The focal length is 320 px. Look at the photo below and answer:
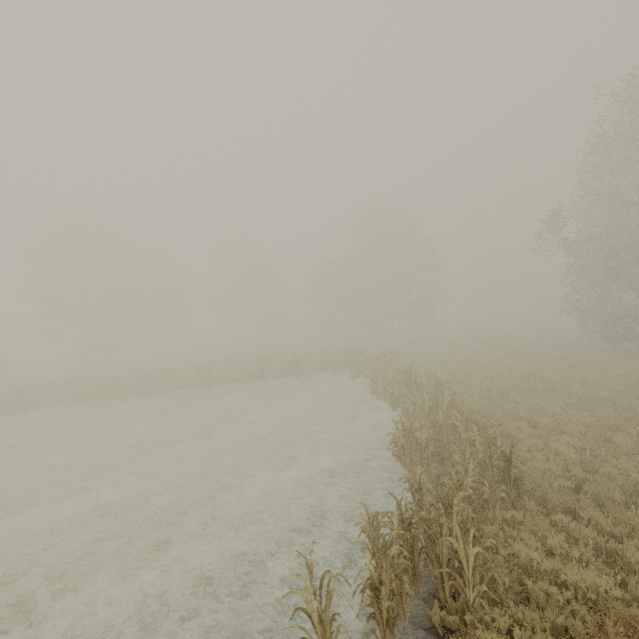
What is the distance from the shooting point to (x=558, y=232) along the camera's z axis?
2189 centimetres

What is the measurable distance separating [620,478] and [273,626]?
9.55m

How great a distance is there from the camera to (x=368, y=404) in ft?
60.0

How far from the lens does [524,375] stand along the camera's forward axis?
63.3 ft

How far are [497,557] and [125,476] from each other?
12883mm

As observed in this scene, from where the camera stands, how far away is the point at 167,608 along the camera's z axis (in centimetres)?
673

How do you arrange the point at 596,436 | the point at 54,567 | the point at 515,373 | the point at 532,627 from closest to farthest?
the point at 532,627 → the point at 54,567 → the point at 596,436 → the point at 515,373

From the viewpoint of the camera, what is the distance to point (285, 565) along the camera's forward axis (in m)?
7.51

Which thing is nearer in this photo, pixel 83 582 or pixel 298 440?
pixel 83 582

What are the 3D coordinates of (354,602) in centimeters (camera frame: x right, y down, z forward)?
(70, 558, 629)

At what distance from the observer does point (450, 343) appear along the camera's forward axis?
33.8 metres

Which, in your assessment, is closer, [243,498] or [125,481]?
[243,498]

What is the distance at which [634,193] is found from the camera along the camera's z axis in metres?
22.9

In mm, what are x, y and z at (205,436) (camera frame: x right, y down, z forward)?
(-5683, 5832, 15883)

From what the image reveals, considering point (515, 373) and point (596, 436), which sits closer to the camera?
point (596, 436)

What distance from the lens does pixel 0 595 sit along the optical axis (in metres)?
7.43

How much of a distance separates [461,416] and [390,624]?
6.98 meters

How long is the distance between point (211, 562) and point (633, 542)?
9363 millimetres

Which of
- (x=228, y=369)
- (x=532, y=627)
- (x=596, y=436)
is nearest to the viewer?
(x=532, y=627)

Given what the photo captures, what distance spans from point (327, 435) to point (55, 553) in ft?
32.0
